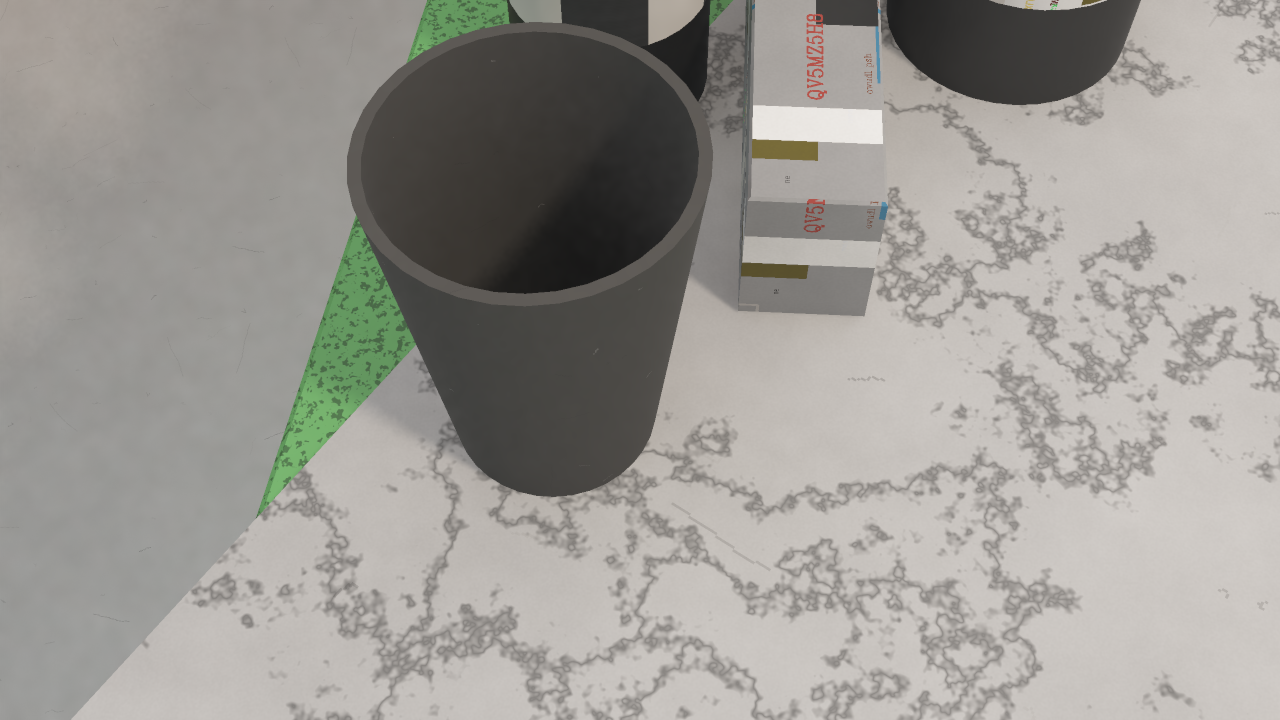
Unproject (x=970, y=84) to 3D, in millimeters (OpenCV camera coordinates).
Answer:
(101, -84, 463)

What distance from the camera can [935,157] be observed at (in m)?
0.46

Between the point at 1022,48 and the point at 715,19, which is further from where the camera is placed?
the point at 715,19

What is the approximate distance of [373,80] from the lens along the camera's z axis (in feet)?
4.38

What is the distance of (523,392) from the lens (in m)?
0.34

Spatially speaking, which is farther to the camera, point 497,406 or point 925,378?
point 925,378

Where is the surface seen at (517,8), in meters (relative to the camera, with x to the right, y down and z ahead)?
(-0.035, -0.099, 0.430)

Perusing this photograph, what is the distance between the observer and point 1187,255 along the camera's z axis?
43.5 centimetres

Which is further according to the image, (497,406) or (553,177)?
(553,177)

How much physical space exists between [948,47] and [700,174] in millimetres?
170

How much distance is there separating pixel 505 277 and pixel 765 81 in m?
0.09

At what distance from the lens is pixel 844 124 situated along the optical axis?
0.40 metres

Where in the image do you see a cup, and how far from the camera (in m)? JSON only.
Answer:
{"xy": [537, 210], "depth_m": 0.383}

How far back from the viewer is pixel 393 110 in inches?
13.12

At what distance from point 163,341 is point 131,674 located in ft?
2.83

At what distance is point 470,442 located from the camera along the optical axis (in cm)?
38.2

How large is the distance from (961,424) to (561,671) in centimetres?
12.6

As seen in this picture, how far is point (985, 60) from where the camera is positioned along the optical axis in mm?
453
